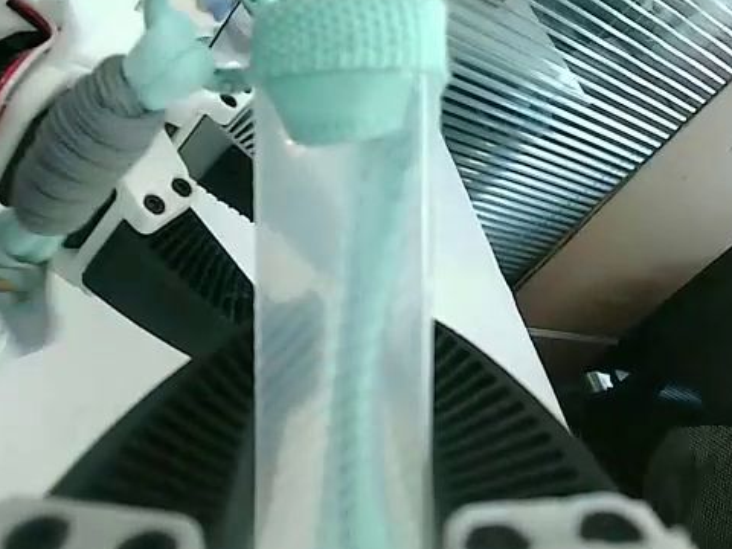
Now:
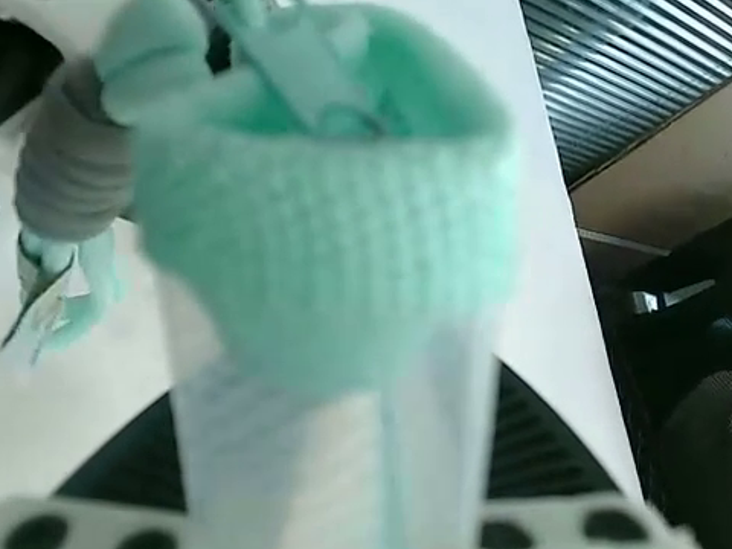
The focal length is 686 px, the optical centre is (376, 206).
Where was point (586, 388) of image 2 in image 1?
hidden
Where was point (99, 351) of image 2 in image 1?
hidden
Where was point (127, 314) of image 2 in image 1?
[48, 472]
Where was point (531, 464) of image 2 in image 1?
on the gripper
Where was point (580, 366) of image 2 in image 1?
hidden
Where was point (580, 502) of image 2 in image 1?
on the gripper
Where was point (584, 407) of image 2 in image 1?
hidden
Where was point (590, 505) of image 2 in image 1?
on the gripper
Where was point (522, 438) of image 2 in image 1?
on the gripper
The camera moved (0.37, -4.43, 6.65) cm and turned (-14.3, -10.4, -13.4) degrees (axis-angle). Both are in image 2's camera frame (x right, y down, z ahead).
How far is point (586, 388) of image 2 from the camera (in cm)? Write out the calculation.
Match in image 1: hidden, so can't triangulate
Estimated depth: about 49.4 cm
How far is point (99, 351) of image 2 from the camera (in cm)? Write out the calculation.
Match in image 1: hidden, so can't triangulate
Estimated depth: about 31.8 cm
